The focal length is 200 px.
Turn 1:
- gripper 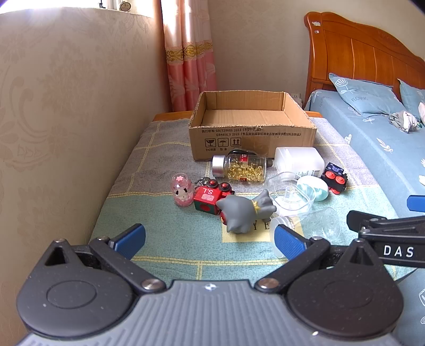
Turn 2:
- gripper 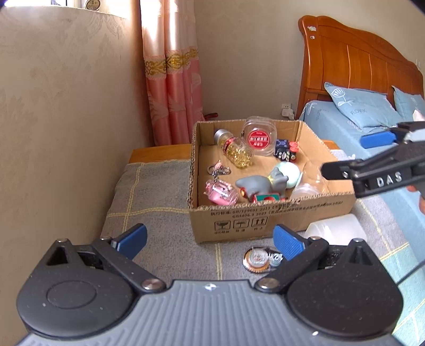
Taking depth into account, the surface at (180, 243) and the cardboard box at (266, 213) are 5 in apart.
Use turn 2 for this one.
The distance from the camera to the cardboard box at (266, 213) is 9 in.
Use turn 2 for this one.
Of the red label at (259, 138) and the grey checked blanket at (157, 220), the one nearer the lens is the grey checked blanket.
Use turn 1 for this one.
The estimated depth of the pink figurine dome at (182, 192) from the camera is 12 in.
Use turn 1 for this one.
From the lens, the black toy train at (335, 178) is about 12 in away.
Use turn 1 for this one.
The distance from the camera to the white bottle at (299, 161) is 13 in.
